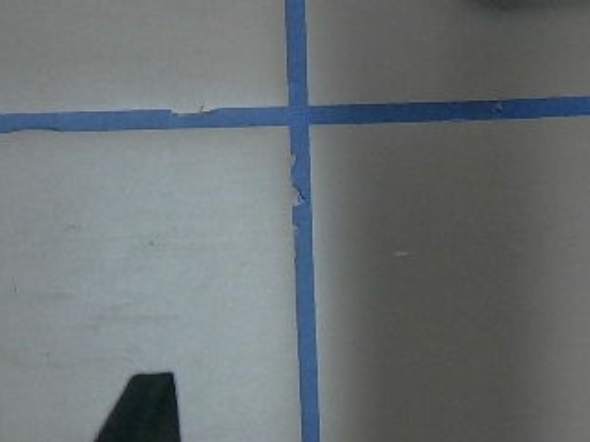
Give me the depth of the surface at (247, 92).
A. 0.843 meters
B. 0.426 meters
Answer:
B. 0.426 meters
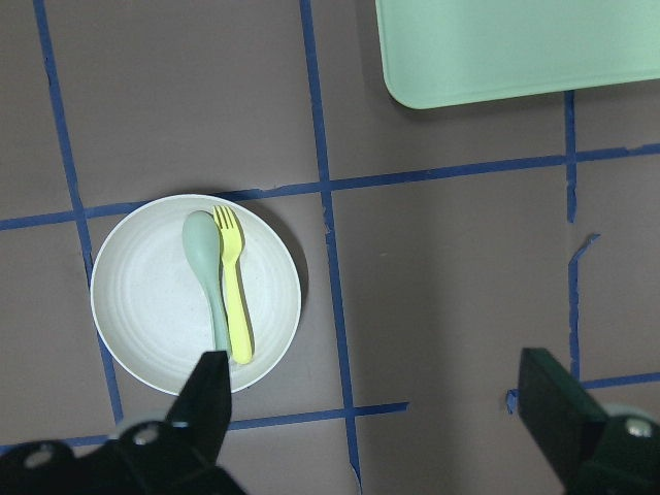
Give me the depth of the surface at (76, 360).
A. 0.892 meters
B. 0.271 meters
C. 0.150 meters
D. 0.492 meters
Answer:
D. 0.492 meters
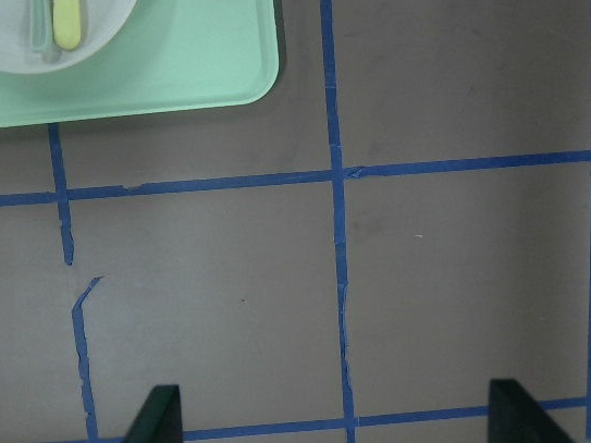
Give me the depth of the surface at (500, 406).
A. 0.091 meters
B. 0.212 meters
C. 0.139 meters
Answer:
C. 0.139 meters
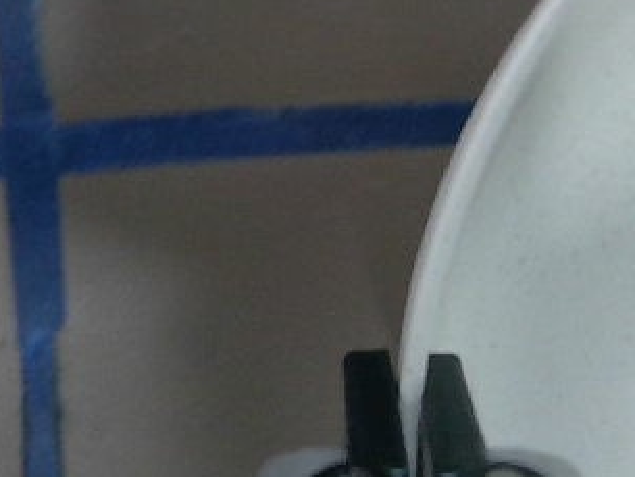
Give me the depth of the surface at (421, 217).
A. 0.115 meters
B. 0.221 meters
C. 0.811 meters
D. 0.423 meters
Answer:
B. 0.221 meters
